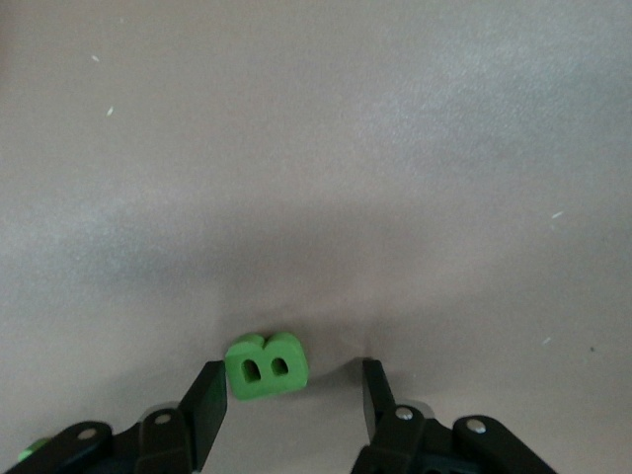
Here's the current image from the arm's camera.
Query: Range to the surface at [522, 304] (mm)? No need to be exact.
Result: 149 mm
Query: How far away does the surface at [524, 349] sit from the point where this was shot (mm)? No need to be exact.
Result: 151 mm
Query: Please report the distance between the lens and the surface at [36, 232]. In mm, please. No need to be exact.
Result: 157 mm
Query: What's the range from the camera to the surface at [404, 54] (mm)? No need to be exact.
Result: 140 mm
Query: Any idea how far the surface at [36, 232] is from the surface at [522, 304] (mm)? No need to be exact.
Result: 199 mm
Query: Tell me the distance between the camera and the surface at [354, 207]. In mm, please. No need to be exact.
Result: 148 mm
